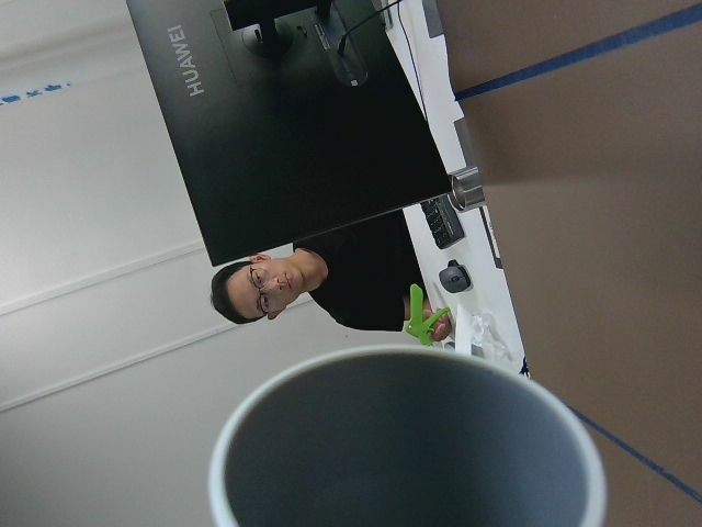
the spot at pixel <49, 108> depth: 2.1 metres.
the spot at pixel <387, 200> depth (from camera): 0.6 metres.
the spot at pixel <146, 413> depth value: 2.5 metres.
